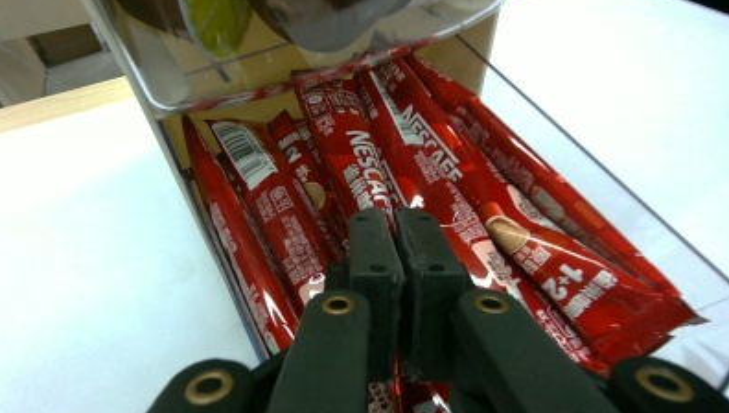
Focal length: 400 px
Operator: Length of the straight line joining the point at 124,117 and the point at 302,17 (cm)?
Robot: ~24.6 cm
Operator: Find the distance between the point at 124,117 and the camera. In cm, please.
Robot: ~29.1 cm
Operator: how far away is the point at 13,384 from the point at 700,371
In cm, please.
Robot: ~27.8 cm
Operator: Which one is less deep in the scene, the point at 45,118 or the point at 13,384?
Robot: The point at 13,384
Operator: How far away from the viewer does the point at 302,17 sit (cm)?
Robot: ~10.6 cm
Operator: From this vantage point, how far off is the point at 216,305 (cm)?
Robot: ~18.3 cm
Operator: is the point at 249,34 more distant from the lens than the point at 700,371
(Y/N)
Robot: N
